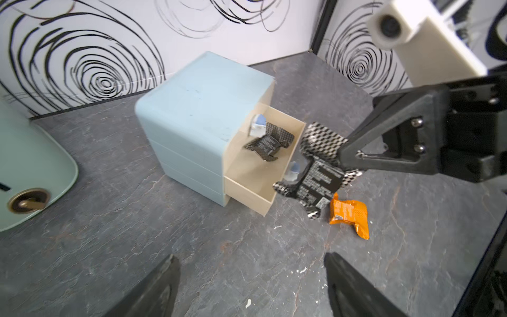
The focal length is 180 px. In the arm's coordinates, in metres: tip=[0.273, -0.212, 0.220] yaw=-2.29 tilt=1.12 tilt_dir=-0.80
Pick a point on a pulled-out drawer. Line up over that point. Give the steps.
Pulled-out drawer: at (247, 178)
Spot straight below the gripper: (230, 287)
Error right in the picture ≈ 0.015 m
Error up in the picture ≈ 0.139 m
Picture right, in the arm's axes = (cos(yaw), sin(yaw)) = (cos(-2.29), sin(-2.29)) = (-0.659, -0.752)
Picture up, in the arm's axes = (-sin(yaw), cos(yaw)) = (0.752, -0.659)
Move = error right · picture right + error up · picture up = 0.015 · (-0.659, -0.752) + 0.139 · (0.752, -0.659) = (0.095, -0.103) m
Target = tip + move = (0.273, -0.212) + (0.095, -0.103) = (0.368, -0.315) m
Distance to move = √(0.095² + (-0.103)²) = 0.140 m
Lined up already (within 0.02 m)? 0.140 ≥ 0.02, so no
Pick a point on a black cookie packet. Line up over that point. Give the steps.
Black cookie packet: at (315, 170)
Spot straight below the gripper: (230, 287)
Error right in the picture ≈ 0.065 m
Error up in the picture ≈ 0.077 m
Picture right, in the arm's axes = (cos(yaw), sin(yaw)) = (cos(-2.29), sin(-2.29)) = (-0.659, -0.752)
Picture up, in the arm's axes = (-sin(yaw), cos(yaw)) = (0.752, -0.659)
Move = error right · picture right + error up · picture up = 0.065 · (-0.659, -0.752) + 0.077 · (0.752, -0.659) = (0.015, -0.100) m
Target = tip + move = (0.273, -0.212) + (0.015, -0.100) = (0.288, -0.312) m
Distance to move = √(0.015² + (-0.100)²) = 0.101 m
Lined up already (within 0.02 m)? 0.101 ≥ 0.02, so no
